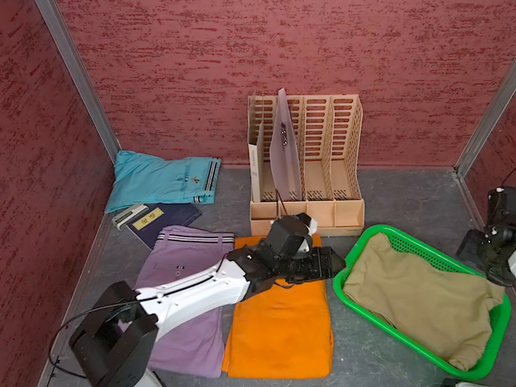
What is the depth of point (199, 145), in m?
1.203
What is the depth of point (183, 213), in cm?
109.1
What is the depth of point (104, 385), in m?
0.431
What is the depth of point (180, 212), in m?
1.096
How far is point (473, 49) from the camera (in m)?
0.939
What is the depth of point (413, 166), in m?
1.265
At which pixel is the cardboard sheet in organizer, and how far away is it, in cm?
(255, 150), 86.4 cm
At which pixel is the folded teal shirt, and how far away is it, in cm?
(140, 179), 115.5 cm
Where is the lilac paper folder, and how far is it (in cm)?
(286, 169), 120.1 cm
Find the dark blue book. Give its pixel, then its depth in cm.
(147, 228), 105.3 cm
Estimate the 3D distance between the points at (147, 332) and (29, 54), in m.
0.732
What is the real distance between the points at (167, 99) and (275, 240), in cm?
64.9
